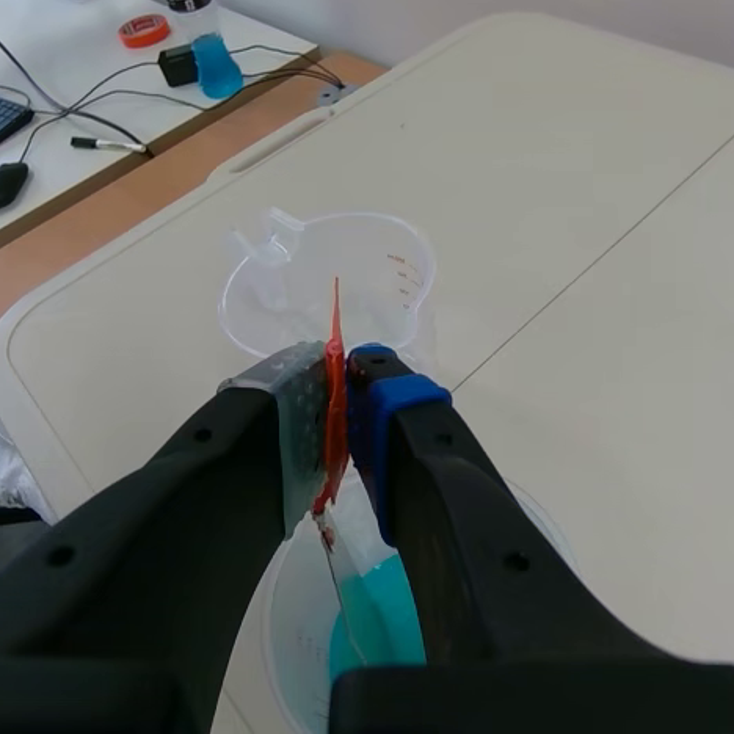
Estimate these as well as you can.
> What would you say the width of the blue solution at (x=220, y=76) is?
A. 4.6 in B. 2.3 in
B
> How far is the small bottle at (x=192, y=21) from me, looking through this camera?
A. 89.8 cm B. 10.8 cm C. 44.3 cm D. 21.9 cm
A
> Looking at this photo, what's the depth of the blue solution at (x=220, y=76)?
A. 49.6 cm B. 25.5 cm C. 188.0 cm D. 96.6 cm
D
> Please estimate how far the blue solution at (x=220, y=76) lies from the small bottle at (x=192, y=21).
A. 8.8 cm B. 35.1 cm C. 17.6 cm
A
